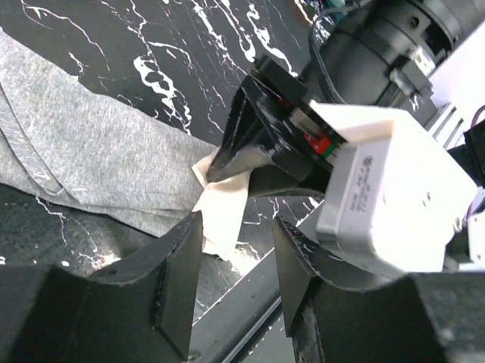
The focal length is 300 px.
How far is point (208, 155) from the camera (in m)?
0.25
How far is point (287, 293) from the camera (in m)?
0.11
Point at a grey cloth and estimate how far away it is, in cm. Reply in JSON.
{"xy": [78, 149], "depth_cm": 19.1}
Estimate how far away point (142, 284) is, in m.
0.06
